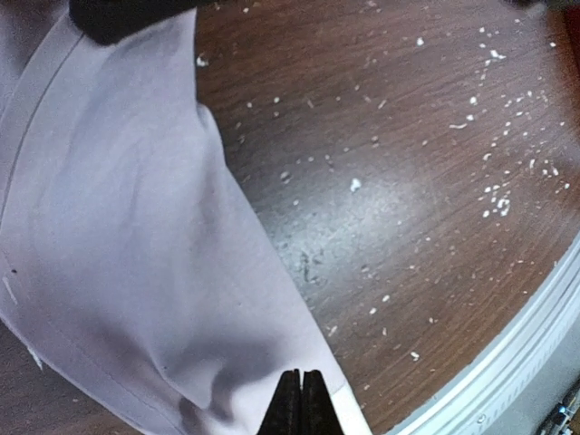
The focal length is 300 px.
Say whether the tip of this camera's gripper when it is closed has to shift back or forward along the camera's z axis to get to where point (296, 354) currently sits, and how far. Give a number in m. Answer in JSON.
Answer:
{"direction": "forward", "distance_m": 0.018}

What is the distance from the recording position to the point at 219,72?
0.087 metres

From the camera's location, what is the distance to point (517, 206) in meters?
0.158

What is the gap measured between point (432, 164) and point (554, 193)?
14.9 cm

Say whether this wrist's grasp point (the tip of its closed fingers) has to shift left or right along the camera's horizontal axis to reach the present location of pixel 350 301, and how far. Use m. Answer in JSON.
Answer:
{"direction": "right", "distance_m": 0.020}

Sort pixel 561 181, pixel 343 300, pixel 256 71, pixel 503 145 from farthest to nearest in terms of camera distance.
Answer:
pixel 561 181, pixel 503 145, pixel 343 300, pixel 256 71

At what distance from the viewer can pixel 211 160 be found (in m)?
0.085

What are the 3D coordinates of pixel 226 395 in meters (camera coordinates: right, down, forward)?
(-0.027, 0.062, 0.098)

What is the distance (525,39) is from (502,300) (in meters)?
0.179

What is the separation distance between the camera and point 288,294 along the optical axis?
0.352 ft

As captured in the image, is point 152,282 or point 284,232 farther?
point 284,232

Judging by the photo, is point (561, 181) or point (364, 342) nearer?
point (364, 342)

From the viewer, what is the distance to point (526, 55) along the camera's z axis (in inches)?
5.50

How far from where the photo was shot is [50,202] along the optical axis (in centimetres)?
6.7

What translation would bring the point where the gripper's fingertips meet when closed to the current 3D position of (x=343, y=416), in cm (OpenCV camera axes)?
(2.2, 4.8, 4.5)

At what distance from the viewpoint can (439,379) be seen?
6.49 inches

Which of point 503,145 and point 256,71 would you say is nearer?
point 256,71

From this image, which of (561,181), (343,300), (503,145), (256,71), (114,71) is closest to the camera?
(114,71)

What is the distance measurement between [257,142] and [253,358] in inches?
2.94

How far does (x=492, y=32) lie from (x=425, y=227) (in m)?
0.123

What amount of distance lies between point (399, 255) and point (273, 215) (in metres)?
0.060

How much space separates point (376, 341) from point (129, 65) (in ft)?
0.479

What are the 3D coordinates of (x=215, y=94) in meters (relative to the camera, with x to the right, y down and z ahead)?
(-0.026, -0.042, 0.088)

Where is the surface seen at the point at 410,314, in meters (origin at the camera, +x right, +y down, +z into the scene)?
(0.055, 0.043, 0.139)

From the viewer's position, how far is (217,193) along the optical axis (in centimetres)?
8.7

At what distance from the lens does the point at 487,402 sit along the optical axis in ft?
0.661

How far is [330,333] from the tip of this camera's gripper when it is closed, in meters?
0.032
